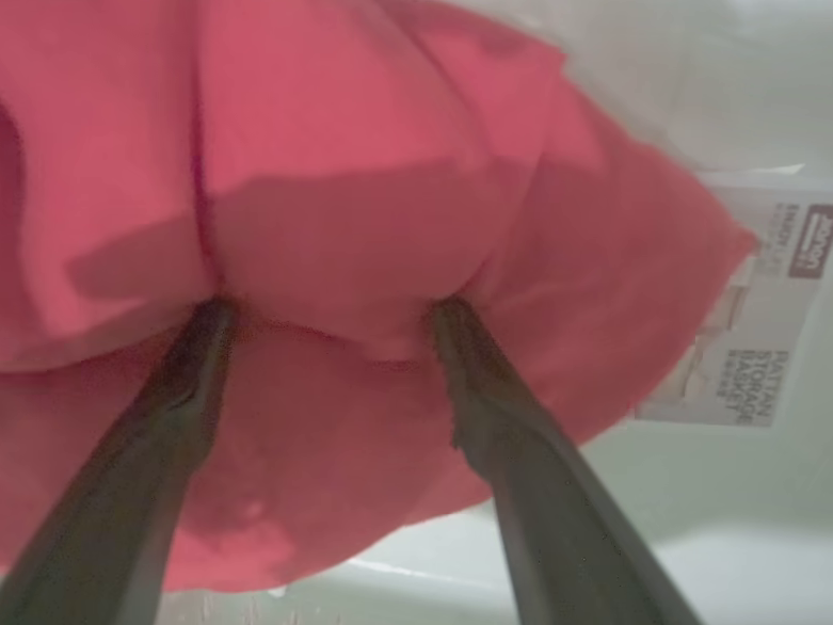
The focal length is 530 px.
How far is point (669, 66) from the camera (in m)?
0.106
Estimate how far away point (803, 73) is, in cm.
10.2
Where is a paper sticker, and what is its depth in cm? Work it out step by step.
Position in the image: (769, 310)
Opposite edges: (709, 424), (780, 175)
Size in the image = √((780 − 709)² + (424 − 175)²) = 259 px
Physical size ≈ 6.2 cm
Depth = focal length × physical size / size in the image = 530 × 6.2 / 259 = 12.7 cm
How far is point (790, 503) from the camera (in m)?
0.131
